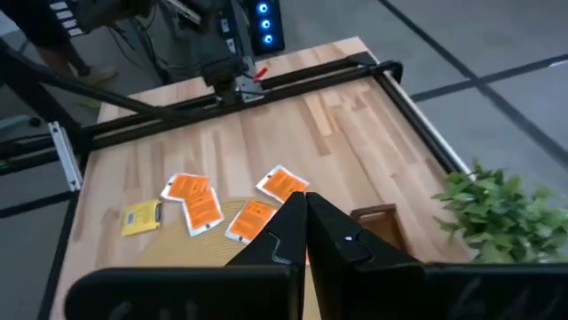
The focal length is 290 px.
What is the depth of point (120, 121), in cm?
71.8
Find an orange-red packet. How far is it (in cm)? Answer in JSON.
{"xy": [255, 214], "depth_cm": 52.6}
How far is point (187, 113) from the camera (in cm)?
69.9
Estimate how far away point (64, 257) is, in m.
0.527
